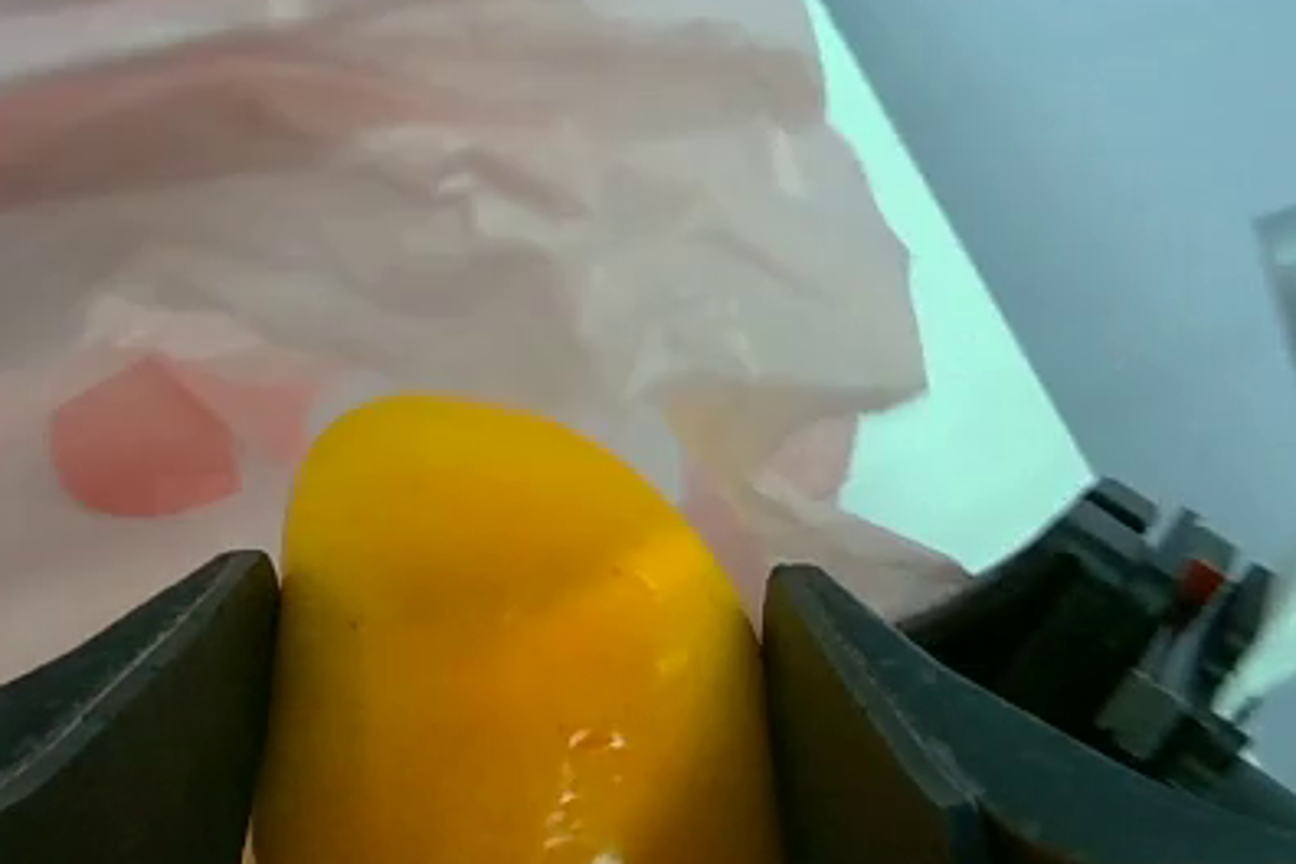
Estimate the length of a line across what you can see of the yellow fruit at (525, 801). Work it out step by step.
True span ≈ 5.1 cm
Opposite edges: (256, 801), (774, 801)
Span in pixels = 774 − 256 = 518 px
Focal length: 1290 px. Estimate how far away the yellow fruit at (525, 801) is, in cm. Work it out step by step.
Depth = focal length × true span / span in pixels = 1290 × 5.1 / 518 = 12.7 cm
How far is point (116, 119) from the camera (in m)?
0.34
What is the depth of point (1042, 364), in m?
0.55
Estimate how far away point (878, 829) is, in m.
0.10
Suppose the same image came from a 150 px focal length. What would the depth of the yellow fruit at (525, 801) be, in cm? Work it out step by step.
Depth = focal length × true span / span in pixels = 150 × 5.1 / 518 = 1.5 cm
